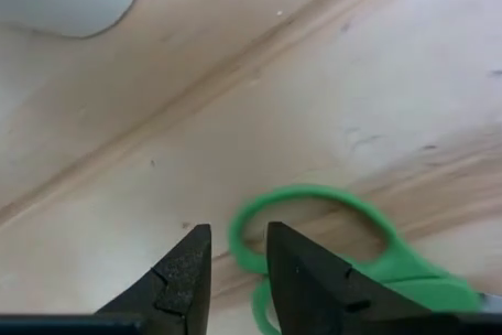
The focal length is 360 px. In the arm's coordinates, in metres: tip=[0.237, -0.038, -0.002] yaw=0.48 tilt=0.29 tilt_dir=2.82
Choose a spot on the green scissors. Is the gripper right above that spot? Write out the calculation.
Green scissors: pixel (402, 270)
Spot straight below the gripper: (243, 226)
Offset right in the image: about 0.050 m
Offset up in the image: about -0.012 m
Image right, in the arm's axes = (cos(yaw), sin(yaw)) = (cos(0.48), sin(0.48)) = (0.887, 0.462)
Image up, in the arm's axes = (-sin(yaw), cos(yaw)) = (-0.462, 0.887)
Move = offset right * image right + offset up * image up = 0.050 * (0.887, 0.462) + (-0.012) * (-0.462, 0.887) = (0.050, 0.012) m
New position = tip + move = (0.237, -0.038) + (0.050, 0.012) = (0.287, -0.026) m
Length of the move = sqrt(0.050^2 + 0.012^2) = 0.051 m
Lined up (within 0.02 m)? 0.051 >= 0.02, so no
